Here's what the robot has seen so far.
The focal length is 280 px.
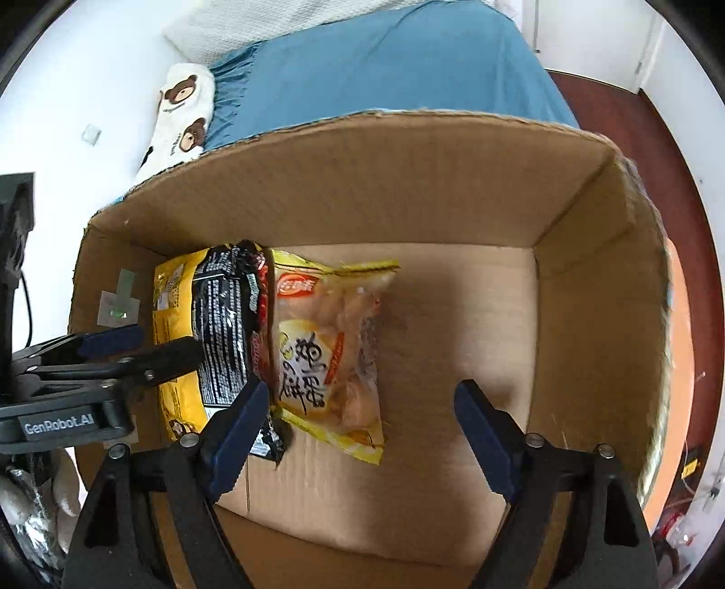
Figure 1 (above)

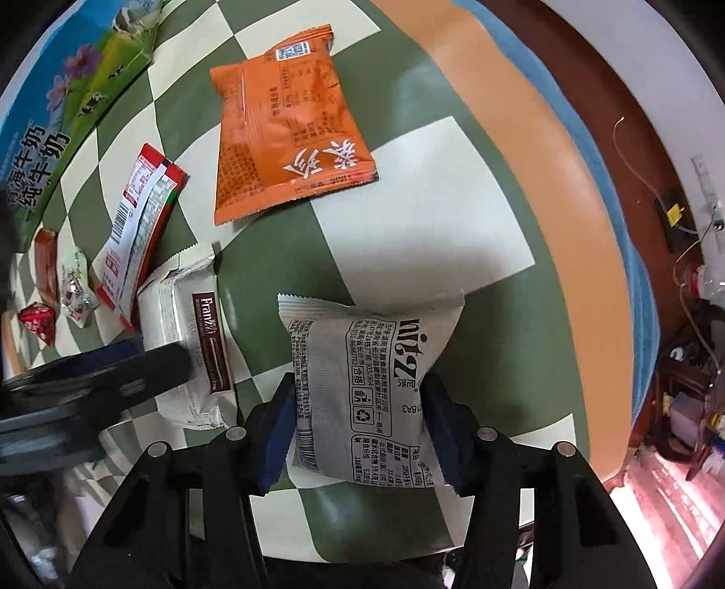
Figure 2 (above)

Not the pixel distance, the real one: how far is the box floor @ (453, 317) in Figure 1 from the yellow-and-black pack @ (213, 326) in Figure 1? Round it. around 15cm
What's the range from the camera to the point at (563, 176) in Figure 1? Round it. around 8cm
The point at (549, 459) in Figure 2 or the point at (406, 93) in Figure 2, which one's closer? the point at (549, 459) in Figure 2
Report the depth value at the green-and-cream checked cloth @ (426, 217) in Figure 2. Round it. around 12cm
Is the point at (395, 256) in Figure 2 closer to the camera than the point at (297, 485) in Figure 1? yes
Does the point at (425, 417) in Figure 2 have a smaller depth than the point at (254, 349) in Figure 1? yes
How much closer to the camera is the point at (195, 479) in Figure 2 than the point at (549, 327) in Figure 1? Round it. 7cm
